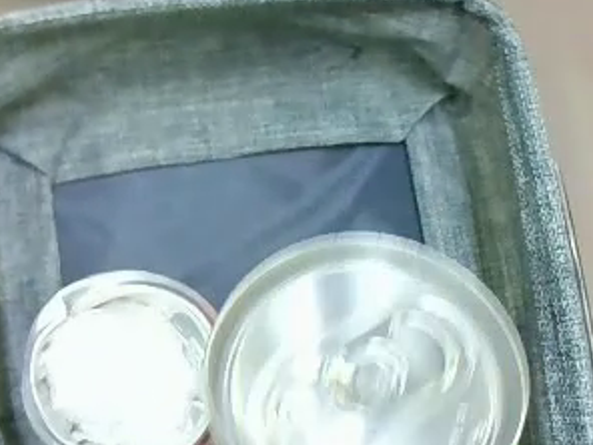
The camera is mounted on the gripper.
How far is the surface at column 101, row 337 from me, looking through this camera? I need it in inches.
7.0 in.
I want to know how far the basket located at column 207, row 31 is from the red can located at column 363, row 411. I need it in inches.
8.4 in.
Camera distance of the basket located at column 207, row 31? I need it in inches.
11.2 in.
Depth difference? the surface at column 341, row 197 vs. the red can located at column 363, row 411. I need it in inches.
8.6 in.
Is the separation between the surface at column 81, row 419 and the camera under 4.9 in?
No.
